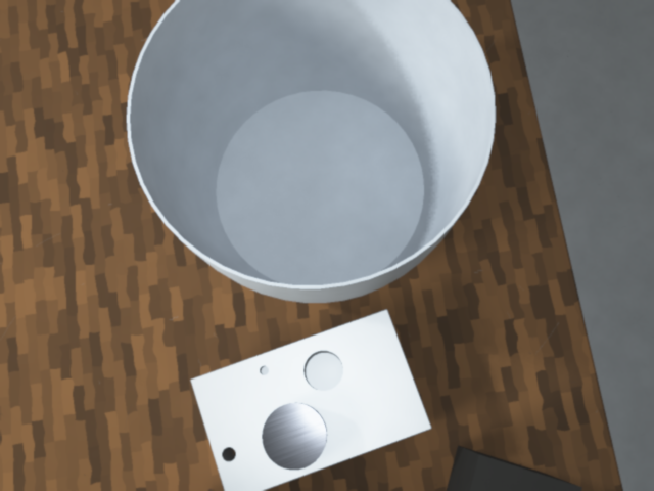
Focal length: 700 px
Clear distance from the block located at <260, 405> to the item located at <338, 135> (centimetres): 1.5 centimeters
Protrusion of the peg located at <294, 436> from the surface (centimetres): 1.9 centimeters
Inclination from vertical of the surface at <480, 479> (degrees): 90°
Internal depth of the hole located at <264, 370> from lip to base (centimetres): 1.1 centimeters
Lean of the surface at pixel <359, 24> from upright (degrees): 6°
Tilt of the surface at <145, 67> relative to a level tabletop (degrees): 90°
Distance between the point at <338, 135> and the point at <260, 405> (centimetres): 22.2 centimeters
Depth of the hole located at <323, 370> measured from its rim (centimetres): 2.8 centimeters
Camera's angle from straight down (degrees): 12°
